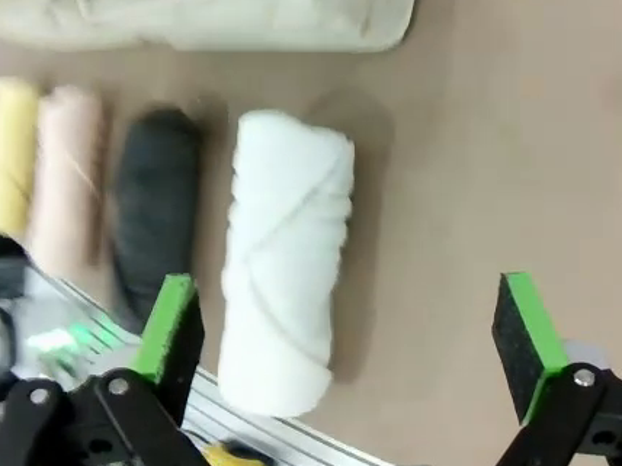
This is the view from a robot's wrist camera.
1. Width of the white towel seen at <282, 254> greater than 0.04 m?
Yes
